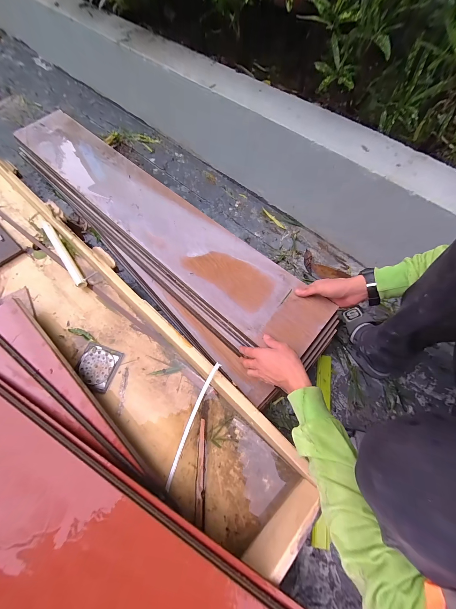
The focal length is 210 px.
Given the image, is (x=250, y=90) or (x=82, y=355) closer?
(x=82, y=355)

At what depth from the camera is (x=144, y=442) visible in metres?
0.463

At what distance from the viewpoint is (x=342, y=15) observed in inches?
16.06

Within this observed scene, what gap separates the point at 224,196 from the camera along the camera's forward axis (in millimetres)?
809

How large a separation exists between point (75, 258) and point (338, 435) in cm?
78.1

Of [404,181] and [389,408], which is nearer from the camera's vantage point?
[404,181]

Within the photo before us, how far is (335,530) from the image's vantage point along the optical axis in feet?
0.815

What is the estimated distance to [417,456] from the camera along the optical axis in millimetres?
179

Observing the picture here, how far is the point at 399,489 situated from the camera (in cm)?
17.8

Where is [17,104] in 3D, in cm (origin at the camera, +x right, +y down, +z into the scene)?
(-105.5, -100.1, 106.2)

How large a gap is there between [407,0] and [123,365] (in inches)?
37.94

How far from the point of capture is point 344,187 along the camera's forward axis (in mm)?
561

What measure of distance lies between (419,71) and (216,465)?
0.958 meters

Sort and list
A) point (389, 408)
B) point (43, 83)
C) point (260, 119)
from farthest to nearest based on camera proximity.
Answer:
point (43, 83)
point (260, 119)
point (389, 408)

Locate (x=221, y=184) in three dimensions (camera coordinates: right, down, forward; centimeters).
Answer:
(-2.4, -47.1, 83.5)

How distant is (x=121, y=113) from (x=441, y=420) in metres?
1.493

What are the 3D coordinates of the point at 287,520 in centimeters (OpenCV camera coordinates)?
(10.8, 39.1, 38.6)

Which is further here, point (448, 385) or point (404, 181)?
point (448, 385)

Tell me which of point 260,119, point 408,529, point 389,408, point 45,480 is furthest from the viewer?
point 260,119

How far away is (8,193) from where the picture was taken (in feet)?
2.405

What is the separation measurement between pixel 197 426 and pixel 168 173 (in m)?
0.909

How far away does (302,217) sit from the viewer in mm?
717

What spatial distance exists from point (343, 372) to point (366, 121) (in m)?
0.707
